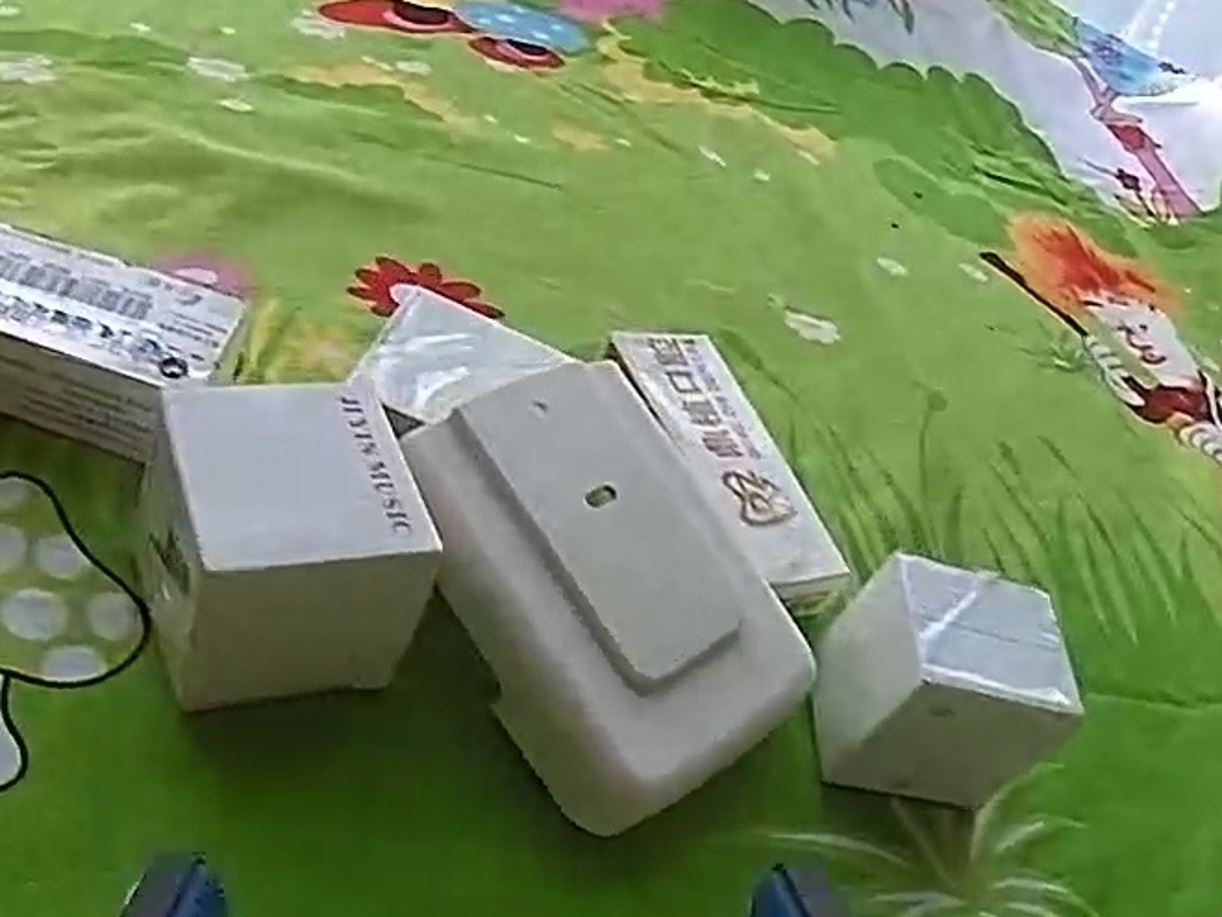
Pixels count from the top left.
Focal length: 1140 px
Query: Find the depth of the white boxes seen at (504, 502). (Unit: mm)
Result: 205 mm or so.
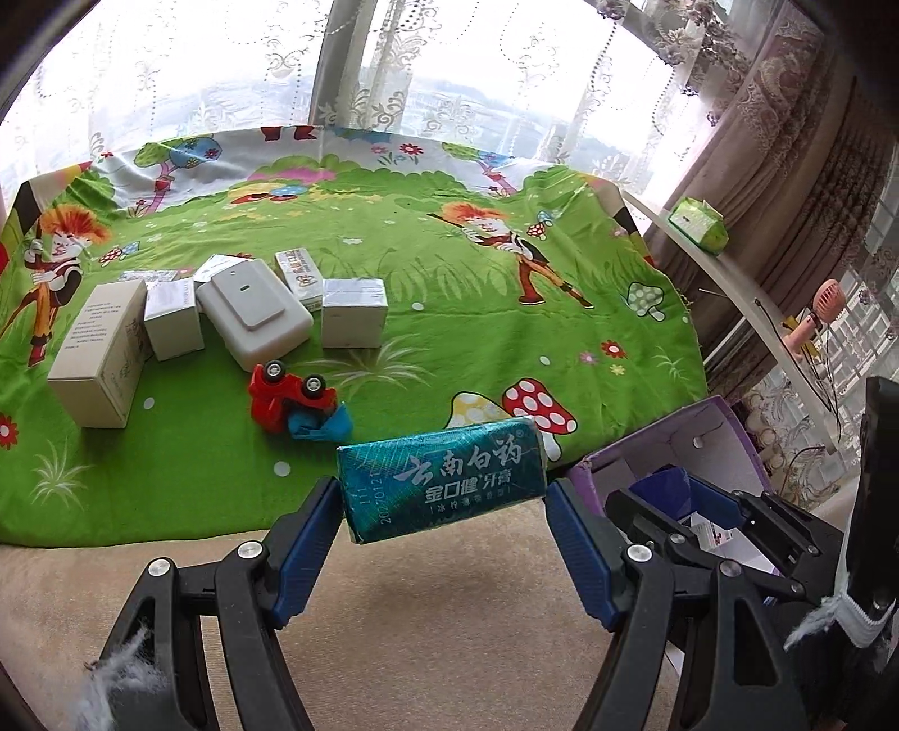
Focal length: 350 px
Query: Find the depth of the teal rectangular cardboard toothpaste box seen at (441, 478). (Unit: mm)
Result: 103 mm or so.
